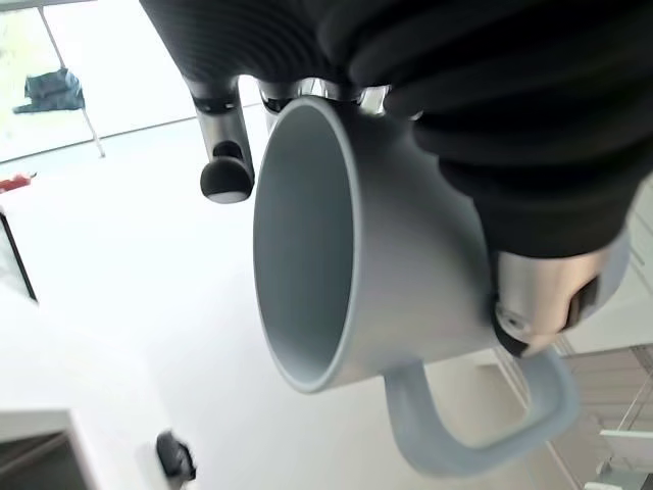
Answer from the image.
1. What's the camera depth reading for pixel (222, 98) in centimeters? Answer in a sentence.
Pixel (222, 98) has a depth from the camera of 10.8 centimetres.
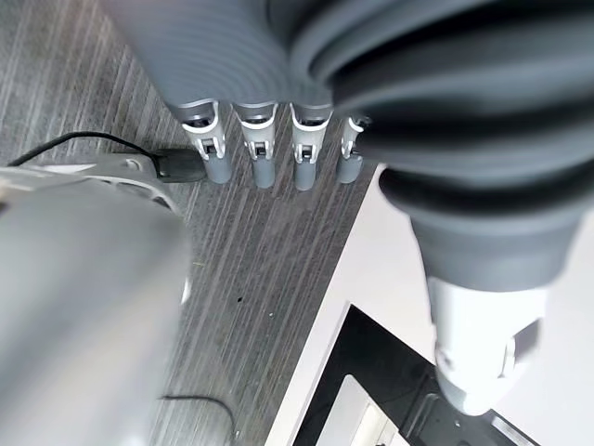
2. What's the camera depth reading for pixel (259, 266) in centimeters? Answer in a sentence.
Pixel (259, 266) has a depth from the camera of 73.9 centimetres.
